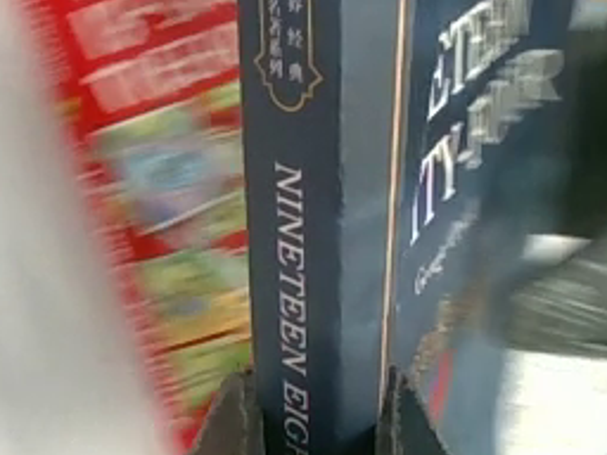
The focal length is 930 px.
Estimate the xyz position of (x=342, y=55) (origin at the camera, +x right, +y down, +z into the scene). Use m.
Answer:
(0.004, -0.016, 0.089)

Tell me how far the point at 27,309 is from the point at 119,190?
1.92 inches

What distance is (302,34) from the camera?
0.297ft

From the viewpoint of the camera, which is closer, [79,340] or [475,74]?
[475,74]

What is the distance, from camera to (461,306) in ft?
0.553

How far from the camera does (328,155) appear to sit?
0.310 ft

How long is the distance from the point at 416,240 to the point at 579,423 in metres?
0.360

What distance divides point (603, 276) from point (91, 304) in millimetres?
184

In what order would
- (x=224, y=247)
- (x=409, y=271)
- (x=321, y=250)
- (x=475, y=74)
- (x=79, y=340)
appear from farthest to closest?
(x=224, y=247) → (x=79, y=340) → (x=475, y=74) → (x=409, y=271) → (x=321, y=250)

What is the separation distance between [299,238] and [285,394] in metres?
0.022

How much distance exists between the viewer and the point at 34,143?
315 millimetres

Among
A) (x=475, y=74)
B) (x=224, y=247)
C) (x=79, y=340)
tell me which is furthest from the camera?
(x=224, y=247)

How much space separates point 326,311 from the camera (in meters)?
0.104

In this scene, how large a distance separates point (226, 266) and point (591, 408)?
9.11 inches

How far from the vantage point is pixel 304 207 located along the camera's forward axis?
9.9 centimetres

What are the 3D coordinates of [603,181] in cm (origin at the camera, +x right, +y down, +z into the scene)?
(8.3, -1.3, 25.6)

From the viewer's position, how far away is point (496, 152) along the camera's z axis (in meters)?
0.174

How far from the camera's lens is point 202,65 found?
1.129 feet

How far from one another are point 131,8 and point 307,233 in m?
0.252

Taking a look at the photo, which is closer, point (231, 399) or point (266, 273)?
point (266, 273)

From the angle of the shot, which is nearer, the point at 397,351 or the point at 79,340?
the point at 397,351

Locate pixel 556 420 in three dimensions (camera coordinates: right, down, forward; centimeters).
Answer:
(12.3, 9.4, 44.3)

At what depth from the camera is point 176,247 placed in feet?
1.044
